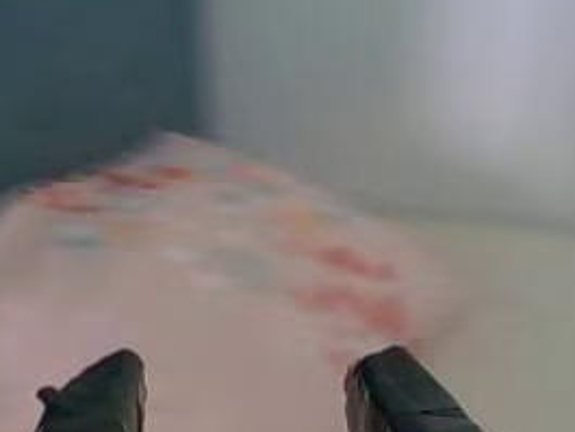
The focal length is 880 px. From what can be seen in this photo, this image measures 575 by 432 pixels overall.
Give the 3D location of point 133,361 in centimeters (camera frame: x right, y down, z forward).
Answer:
(-2.0, 1.9, 11.2)

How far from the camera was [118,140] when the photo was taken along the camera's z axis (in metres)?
0.926

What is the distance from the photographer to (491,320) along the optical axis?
90.0 centimetres

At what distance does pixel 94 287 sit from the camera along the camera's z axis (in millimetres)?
585

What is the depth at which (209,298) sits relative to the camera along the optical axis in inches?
24.81

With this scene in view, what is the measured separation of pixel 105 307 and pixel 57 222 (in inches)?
5.60

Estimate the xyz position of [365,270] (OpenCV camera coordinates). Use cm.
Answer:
(6.6, 4.8, 78.6)

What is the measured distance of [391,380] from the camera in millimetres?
98

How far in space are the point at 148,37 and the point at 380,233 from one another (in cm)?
34.7

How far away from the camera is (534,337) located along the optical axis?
874 millimetres

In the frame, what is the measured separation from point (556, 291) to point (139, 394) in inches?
35.00

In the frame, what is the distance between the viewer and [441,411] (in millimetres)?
88

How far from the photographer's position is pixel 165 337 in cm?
57.2

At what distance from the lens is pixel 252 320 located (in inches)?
24.76

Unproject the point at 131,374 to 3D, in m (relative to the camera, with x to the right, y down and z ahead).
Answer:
(-0.019, 0.019, 0.103)
